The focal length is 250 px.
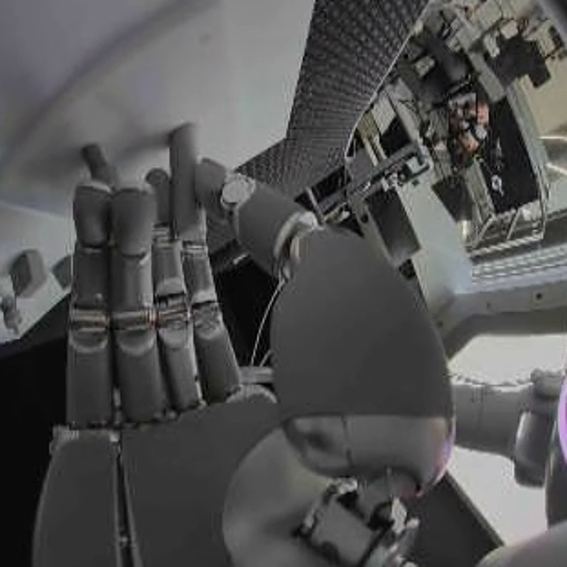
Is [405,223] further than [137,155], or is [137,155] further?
[405,223]

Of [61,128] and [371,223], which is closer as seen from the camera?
[61,128]

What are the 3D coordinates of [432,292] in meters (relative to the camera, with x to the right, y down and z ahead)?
(2.260, 0.145, 3.376)

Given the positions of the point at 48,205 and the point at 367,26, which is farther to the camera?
the point at 367,26

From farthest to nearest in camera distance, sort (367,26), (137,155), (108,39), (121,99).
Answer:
(367,26) → (137,155) → (121,99) → (108,39)

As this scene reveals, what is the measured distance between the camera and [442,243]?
10.217 feet

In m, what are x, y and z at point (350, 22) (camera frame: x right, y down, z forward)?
(0.050, -0.135, 0.123)

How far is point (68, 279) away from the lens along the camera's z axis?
13.0 cm

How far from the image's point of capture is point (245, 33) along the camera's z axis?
87mm

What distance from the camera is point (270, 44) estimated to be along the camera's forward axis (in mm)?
103

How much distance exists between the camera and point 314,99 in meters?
0.195

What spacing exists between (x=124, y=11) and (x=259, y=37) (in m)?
0.068

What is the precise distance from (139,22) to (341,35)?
13.6 cm

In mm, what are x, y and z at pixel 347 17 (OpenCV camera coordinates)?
(46, -132, 117)

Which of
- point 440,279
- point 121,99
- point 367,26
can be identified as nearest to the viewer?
point 121,99

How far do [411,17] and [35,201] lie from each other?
28.2cm

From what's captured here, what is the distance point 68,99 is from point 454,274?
4.075m

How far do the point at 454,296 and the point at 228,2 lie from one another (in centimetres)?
416.0

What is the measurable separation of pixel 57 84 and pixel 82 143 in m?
0.029

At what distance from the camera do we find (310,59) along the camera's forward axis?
139mm

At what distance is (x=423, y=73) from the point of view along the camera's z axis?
1.869 m

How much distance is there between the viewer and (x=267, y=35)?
0.095 metres

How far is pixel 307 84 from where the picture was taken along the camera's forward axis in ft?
0.543
